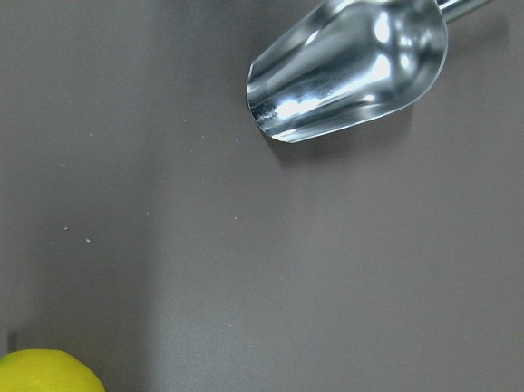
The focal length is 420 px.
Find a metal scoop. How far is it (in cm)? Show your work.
Position in the image: (359, 59)
Opposite edges: (247, 90), (446, 31)
Apparent size = sqrt((446 - 247)**2 + (90 - 31)**2) = 208 px
Real size ~ 14.9 cm
Distance from the camera = focal length * real size / apparent size = 420 * 14.9 / 208 = 30.1 cm
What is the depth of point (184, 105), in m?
0.337
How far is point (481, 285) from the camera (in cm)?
35.5
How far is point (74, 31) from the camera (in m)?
0.331
